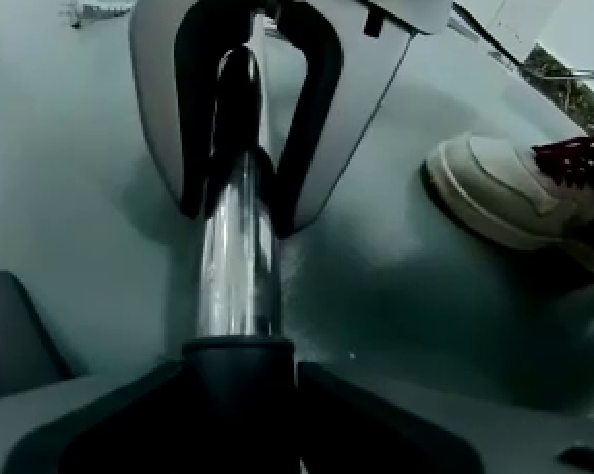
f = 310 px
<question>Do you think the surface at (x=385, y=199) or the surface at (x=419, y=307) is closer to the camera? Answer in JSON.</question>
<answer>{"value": "surface at (x=419, y=307)"}</answer>
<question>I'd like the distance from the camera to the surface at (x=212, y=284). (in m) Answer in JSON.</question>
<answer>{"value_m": 0.102}</answer>
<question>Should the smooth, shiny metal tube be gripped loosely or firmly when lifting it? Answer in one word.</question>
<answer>Firmly</answer>
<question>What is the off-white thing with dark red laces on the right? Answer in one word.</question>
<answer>Shoe</answer>
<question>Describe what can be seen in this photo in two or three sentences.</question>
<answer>A shiny metal tube runs up the middle of the view, from dark parts at the bottom edge to a pale grey and black piece at the top. Behind it is a smooth, greenish-grey surface with dark shadows. An off-white shoe with dark red laces is partly in view on the right.</answer>
